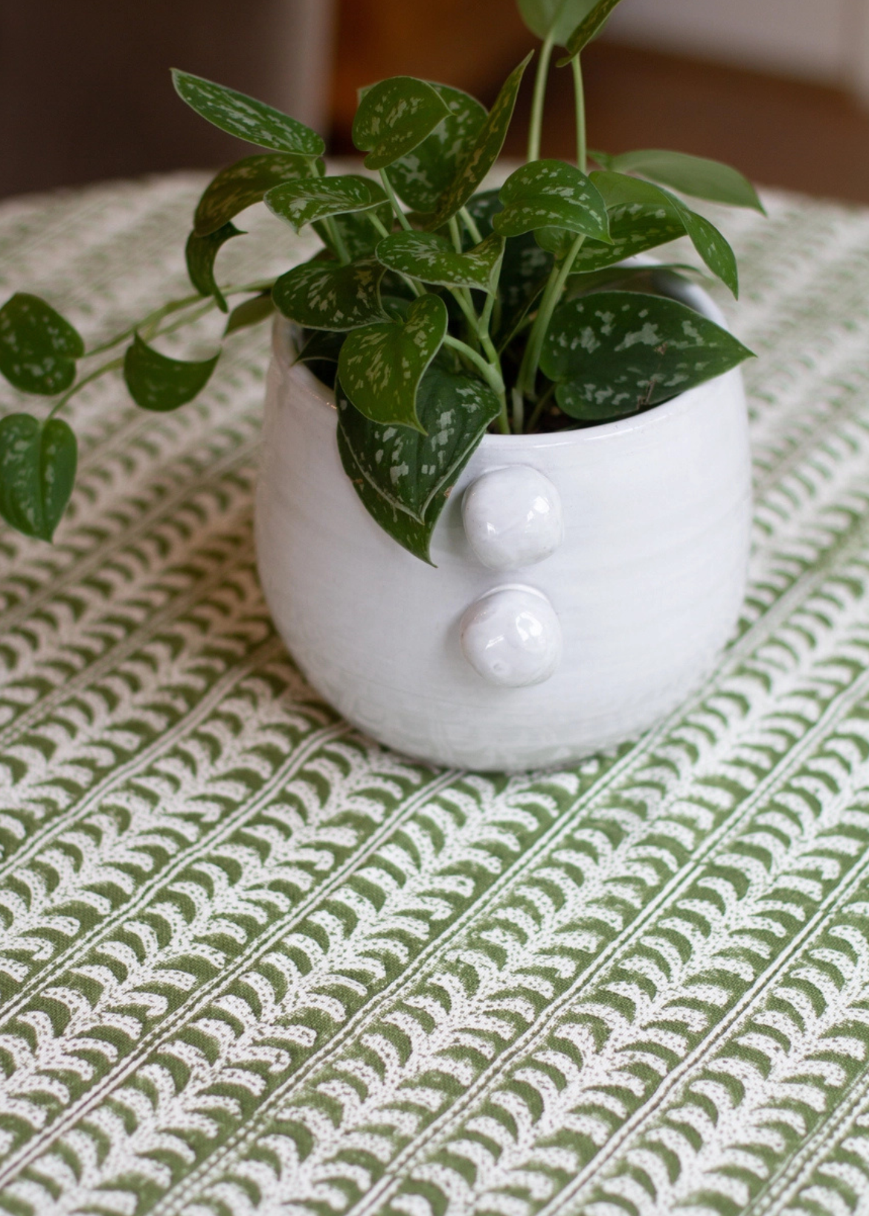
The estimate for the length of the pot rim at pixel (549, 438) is 13 cm.
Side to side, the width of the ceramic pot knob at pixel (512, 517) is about 3 cm.
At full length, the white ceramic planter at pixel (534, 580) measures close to 14 cm.
